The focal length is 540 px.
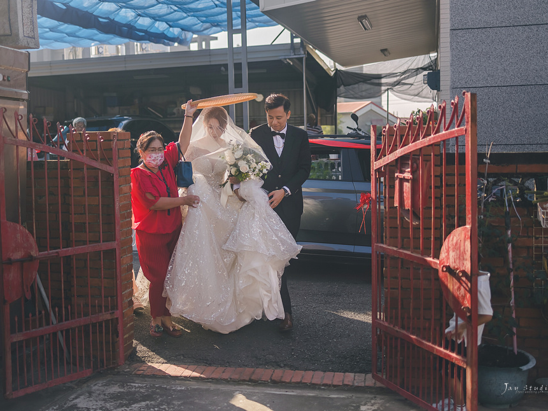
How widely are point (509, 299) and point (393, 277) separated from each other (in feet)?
2.45

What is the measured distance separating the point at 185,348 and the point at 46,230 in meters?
1.50

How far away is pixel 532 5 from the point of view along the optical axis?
20.2 ft

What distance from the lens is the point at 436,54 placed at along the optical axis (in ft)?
38.6

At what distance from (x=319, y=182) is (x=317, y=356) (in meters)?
2.67

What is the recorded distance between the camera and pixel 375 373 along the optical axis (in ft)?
12.3

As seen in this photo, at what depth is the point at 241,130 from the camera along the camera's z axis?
16.6 ft

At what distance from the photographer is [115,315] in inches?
159

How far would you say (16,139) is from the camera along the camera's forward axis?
3.39 meters

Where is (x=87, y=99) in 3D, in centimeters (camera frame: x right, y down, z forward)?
(-661, -376, 1891)

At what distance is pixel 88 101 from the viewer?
1897 cm

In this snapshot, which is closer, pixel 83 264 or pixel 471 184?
pixel 471 184

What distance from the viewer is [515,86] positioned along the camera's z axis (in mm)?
6287

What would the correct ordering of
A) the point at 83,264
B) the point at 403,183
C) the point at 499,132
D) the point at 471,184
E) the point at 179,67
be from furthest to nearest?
the point at 179,67 → the point at 499,132 → the point at 83,264 → the point at 403,183 → the point at 471,184

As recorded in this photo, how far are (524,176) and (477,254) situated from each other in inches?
42.7

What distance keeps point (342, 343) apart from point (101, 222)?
2217 millimetres

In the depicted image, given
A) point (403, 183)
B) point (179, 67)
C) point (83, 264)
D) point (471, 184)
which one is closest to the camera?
point (471, 184)

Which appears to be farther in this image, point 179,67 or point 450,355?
point 179,67

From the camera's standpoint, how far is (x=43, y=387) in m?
3.58

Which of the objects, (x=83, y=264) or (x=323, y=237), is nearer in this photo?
(x=83, y=264)

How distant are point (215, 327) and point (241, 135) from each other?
176 cm

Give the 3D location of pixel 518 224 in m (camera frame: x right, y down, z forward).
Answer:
(1.62, 0.12, 3.59)

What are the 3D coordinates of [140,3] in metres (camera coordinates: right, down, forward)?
(-2.48, -3.75, 9.92)
